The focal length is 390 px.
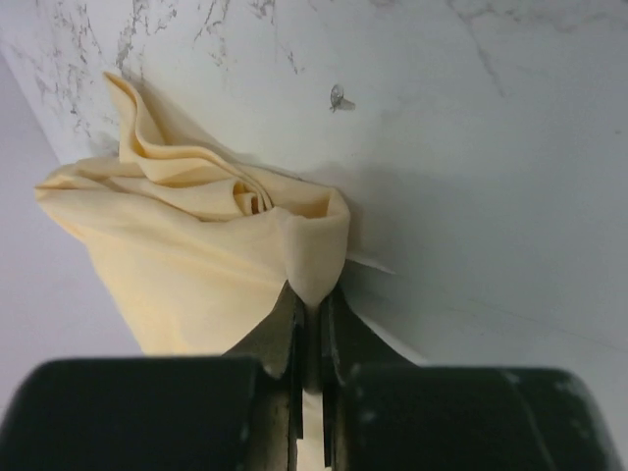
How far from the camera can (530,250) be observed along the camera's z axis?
88 millimetres

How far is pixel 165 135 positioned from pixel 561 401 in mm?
197

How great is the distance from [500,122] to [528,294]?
0.043 meters

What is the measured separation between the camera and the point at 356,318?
101mm

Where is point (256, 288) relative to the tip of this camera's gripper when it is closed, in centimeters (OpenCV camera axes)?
(-2.4, 0.3, 1.0)

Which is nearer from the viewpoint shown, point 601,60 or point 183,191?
point 601,60

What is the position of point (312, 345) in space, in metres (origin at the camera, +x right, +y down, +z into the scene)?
(-0.002, 0.030, 0.106)

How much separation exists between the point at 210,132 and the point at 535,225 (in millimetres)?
127

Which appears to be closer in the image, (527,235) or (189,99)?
(527,235)

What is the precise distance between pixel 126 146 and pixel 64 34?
0.099 m

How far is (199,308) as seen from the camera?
0.644 ft

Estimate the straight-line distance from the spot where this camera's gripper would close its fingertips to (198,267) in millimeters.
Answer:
60

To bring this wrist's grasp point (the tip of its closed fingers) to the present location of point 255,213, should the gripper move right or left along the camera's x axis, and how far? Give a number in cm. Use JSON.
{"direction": "left", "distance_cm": 2.3}

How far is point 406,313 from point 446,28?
8.5cm

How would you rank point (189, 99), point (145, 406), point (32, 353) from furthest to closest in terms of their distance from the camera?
point (32, 353) > point (189, 99) > point (145, 406)

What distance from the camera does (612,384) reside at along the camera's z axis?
0.089 meters

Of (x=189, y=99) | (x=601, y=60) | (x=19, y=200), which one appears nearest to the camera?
(x=601, y=60)

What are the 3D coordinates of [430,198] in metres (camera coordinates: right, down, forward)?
(0.029, -0.010, 0.100)

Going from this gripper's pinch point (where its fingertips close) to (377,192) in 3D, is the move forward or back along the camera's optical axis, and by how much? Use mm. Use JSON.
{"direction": "back", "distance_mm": 37}

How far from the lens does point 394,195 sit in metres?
0.108

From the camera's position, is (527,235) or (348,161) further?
(348,161)

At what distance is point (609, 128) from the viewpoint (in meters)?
0.067

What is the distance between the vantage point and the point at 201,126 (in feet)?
0.535

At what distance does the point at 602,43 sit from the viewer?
0.062 meters

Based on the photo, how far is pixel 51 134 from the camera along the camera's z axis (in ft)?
1.203

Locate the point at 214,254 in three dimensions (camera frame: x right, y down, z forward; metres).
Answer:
(-0.044, 0.007, 0.162)
